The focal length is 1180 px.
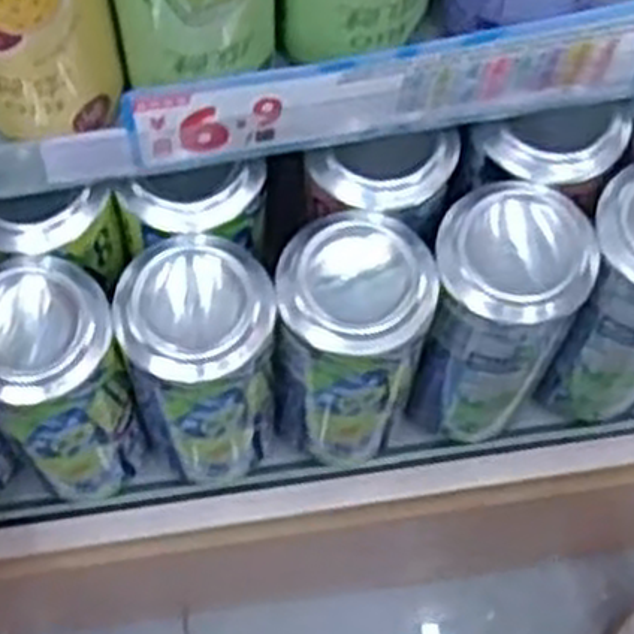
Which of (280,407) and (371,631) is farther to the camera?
(371,631)

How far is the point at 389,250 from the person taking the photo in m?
0.476

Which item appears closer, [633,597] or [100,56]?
[100,56]

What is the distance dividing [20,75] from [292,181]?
15.1 cm

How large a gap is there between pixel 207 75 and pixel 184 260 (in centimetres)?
7.7

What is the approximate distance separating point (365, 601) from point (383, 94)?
512 millimetres

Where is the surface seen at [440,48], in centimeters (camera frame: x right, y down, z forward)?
(4.4, -9.7, 44.5)

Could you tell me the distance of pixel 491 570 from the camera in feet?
2.921

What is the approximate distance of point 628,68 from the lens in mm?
474

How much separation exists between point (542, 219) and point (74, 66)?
190 mm

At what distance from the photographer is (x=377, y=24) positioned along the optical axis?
17.24 inches

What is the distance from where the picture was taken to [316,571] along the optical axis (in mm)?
878

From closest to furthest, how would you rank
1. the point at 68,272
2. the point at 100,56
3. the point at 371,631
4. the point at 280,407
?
the point at 100,56 < the point at 68,272 < the point at 280,407 < the point at 371,631

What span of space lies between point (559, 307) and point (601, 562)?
1.475 feet

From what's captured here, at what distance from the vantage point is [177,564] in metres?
0.880

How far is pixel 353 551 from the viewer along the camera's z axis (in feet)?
2.890

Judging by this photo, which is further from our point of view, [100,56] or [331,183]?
[331,183]

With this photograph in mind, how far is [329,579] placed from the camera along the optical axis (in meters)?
0.878

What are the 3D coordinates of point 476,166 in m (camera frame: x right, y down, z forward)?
(0.068, -0.064, 0.526)

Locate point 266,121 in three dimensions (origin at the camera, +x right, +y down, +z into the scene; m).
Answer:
(-0.020, -0.074, 0.460)

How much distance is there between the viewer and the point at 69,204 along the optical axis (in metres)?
0.492

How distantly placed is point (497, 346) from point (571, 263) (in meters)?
0.046

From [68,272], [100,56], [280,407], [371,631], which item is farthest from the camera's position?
[371,631]
